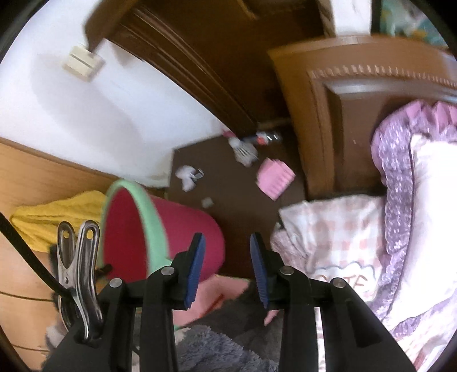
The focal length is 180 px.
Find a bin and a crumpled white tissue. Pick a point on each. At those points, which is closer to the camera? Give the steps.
Bin: pixel (160, 225), depth ≈ 23.8 cm
Crumpled white tissue: pixel (186, 174), depth ≈ 53.9 cm
Comparison: 23.8 < 53.9
Answer: bin
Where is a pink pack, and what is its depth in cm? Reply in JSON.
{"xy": [274, 177], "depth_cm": 39.1}
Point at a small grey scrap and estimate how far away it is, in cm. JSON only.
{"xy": [206, 202], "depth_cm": 50.9}
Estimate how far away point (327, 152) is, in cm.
24.7
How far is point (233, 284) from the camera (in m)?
0.945
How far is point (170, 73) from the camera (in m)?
0.244
